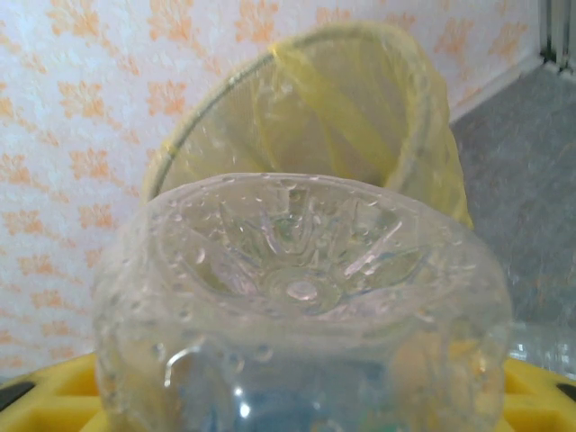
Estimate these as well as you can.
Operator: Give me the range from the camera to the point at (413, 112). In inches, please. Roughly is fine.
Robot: About 8 in.
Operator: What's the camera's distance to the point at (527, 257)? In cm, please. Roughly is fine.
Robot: About 39 cm.
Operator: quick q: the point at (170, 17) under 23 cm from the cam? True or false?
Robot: False.
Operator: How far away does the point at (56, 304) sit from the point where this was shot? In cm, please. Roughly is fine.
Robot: About 64 cm.
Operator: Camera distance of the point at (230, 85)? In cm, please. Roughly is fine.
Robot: About 37 cm.
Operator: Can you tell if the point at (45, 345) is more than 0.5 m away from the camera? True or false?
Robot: True.
